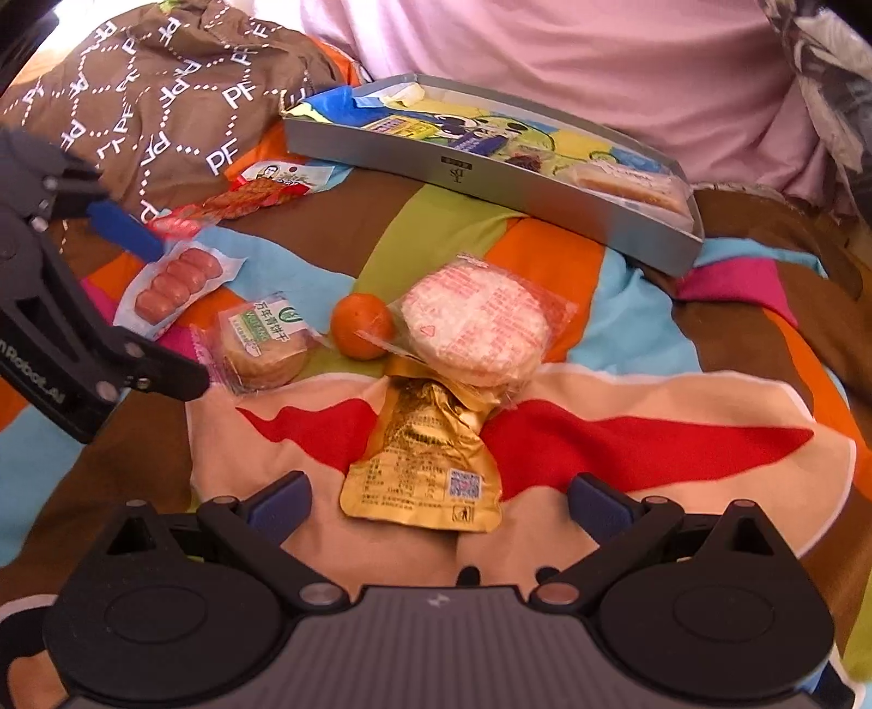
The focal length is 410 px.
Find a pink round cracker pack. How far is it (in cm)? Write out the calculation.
Pixel: (477, 322)
Opposite edges: (407, 292), (545, 355)
Size in the image = √((545 - 407)² + (355 - 292)²) = 152 px
Actual size ≈ 7.7 cm
Distance from the camera = focal length · actual size / size in the image = 410 · 7.7 / 152 = 20.8 cm
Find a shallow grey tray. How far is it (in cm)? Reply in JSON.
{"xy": [545, 188], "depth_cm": 24.2}
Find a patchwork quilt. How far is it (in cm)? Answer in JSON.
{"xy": [643, 328], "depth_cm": 22.5}
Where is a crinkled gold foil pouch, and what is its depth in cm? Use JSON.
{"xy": [423, 464], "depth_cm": 16.0}
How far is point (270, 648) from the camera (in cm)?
4.1
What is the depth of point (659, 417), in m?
0.170
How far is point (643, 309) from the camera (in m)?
0.229
